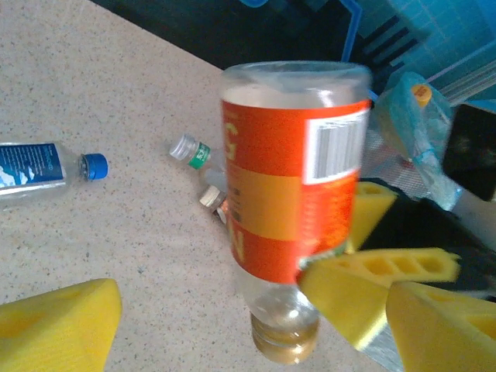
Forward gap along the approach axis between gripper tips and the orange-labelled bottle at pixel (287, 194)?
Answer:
~1.2 in
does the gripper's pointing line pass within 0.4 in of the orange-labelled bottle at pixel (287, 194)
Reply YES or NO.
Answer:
NO
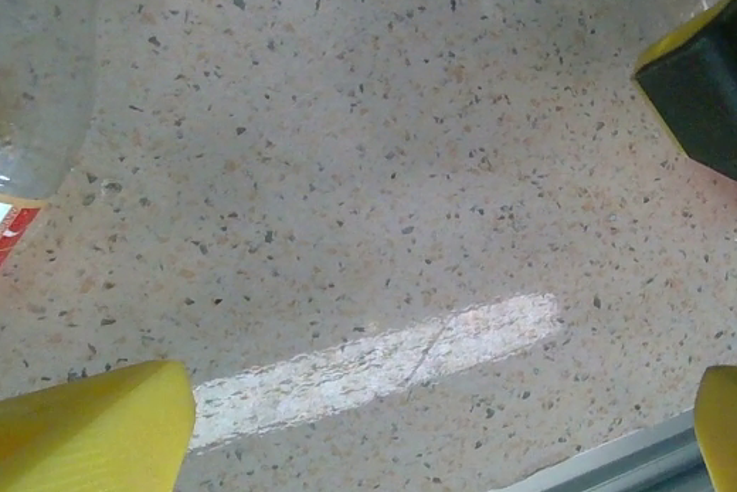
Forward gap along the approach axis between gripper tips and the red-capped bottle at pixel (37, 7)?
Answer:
~3.5 in
